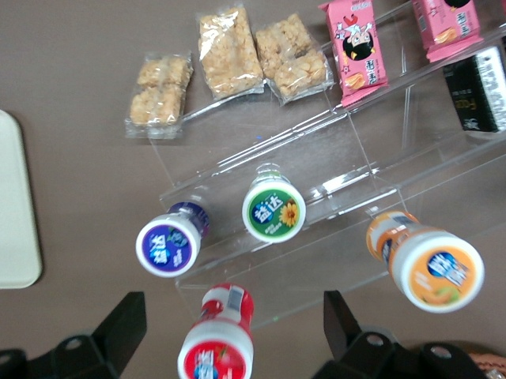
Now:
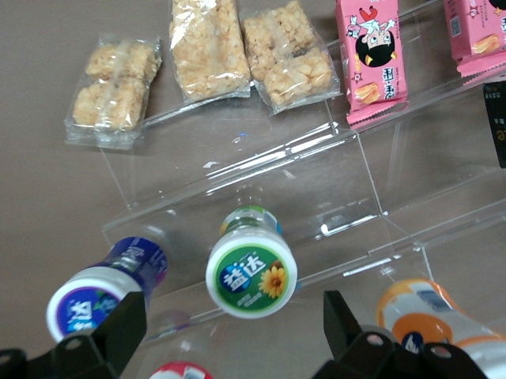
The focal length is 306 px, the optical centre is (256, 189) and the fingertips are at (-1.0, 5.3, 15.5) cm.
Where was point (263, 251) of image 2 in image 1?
[281, 192]
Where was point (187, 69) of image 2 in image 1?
[214, 74]
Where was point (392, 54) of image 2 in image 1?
[372, 49]
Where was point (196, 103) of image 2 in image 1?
[222, 99]
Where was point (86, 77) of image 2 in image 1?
[138, 86]
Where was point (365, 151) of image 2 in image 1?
[355, 125]
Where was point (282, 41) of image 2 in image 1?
[286, 46]
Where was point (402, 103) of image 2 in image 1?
[383, 87]
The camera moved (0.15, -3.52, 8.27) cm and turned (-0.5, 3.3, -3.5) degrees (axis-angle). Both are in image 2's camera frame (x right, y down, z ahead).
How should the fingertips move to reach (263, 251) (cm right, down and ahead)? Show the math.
Match in image 1: (281, 192)
Lens distortion: small
Without the rotation = (281, 192) rotated by (0.5, -3.3, 3.5) degrees = (263, 190)
Parallax in y = 190 - 251 = -61 px
Pixels from centre = 190 - 189 = 1 px
Depth = (focal length * move down - pixels from centre * move ahead) / parallax = (306 * (-3.52) - 1 * 8.27) / (-61) = (-1077.12 - 8.27) / (-61) = -1085.39 / (-61) = 17.8 cm
Right of the camera = (x - centre x) * depth / focal length = (263 - 256) * 17.8 / 306 = 0.4 cm
Down from the camera = (y - centre y) * depth / focal length = (251 - 189) * 17.8 / 306 = 3.6 cm
From the fingertips = (right, down, depth) - fingertips = (0.4, 3.6, 17.8) - (-1.0, 5.3, 15.5) = (1.4, -1.7, 2.3) cm
Is that point where the fingertips would close? no
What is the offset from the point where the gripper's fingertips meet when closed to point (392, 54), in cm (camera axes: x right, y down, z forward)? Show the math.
Match in image 1: (372, 49)
Lens distortion: small
Without the rotation = (372, 49) rotated by (0.5, -3.3, 3.5) degrees = (361, 55)
Parallax in x = 361 - 392 = -31 px
Pixels from centre = 361 - 256 = 105 px
Depth = (focal length * move right - pixels from centre * move ahead) / parallax = (306 * 0.15 - 105 * 8.27) / (-31) = (45.9 - 868.35) / (-31) = -822.45 / (-31) = 26.5 cm
Right of the camera ≈ 11.9 cm
Down from the camera ≈ -11.9 cm
From the fingertips = (right, down, depth) - fingertips = (11.9, -11.9, 26.5) - (-1.0, 5.3, 15.5) = (12.9, -17.2, 11.0) cm
Is that point where the fingertips would close? no
